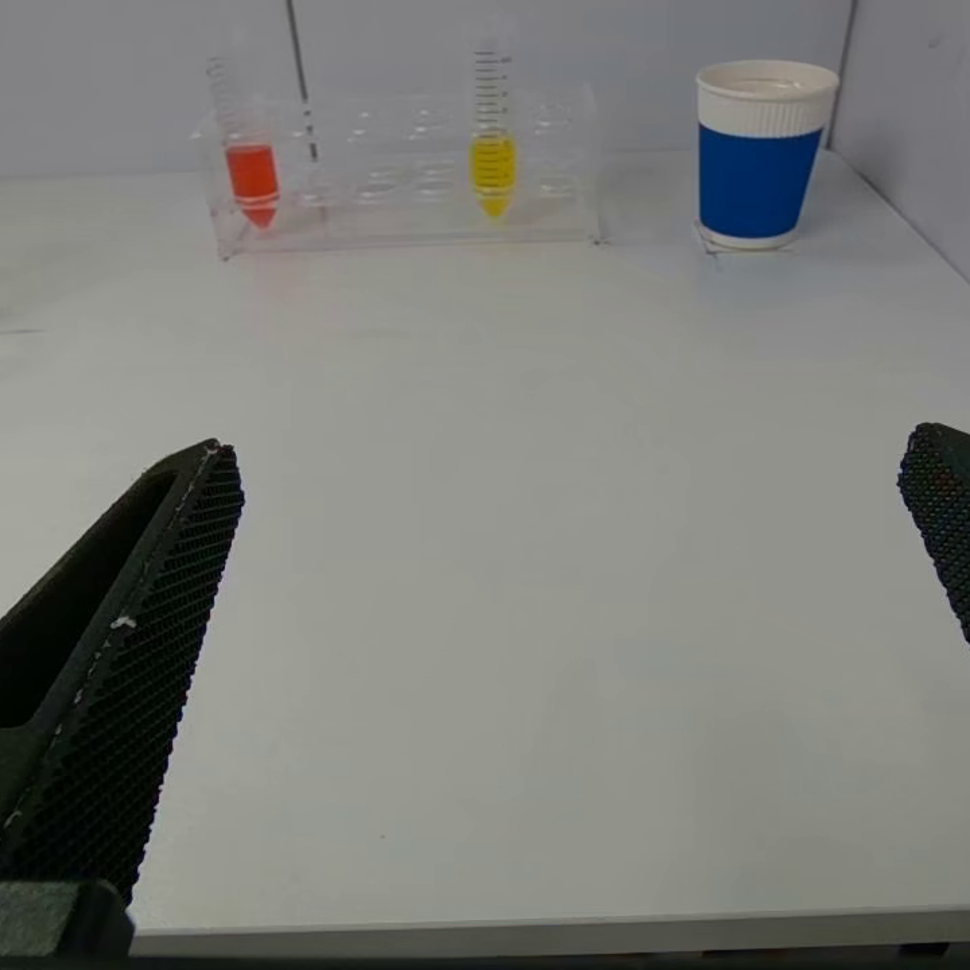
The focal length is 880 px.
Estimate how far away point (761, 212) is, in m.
0.500
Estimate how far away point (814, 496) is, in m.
0.338
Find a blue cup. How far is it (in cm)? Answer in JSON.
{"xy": [763, 96], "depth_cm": 45.6}
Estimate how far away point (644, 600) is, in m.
0.297
